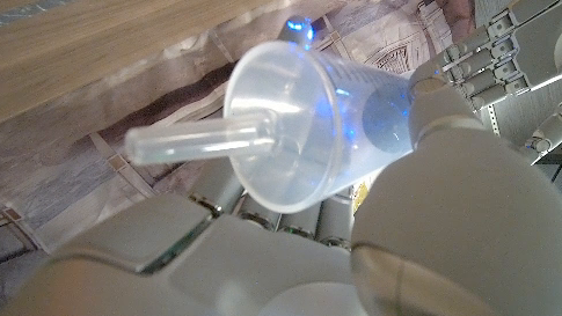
**How far off is the surface at column 88, row 36 from whoever took this picture?
Options: 21.7 centimetres | 12.2 centimetres | 38.6 centimetres | 68.7 centimetres**
38.6 centimetres

**I want to know how far the surface at column 340, row 35 is from the camera.
Options: 75.3 centimetres | 150.9 centimetres**
75.3 centimetres

**Tell me the distance from the camera to the surface at column 15, row 70.
Options: 37.0 centimetres | 20.5 centimetres | 6.3 centimetres | 11.3 centimetres**
37.0 centimetres

**the depth at the surface at column 524, row 60?
Options: 5.6 centimetres | 14.9 centimetres | 24.4 centimetres | 9.1 centimetres**
24.4 centimetres

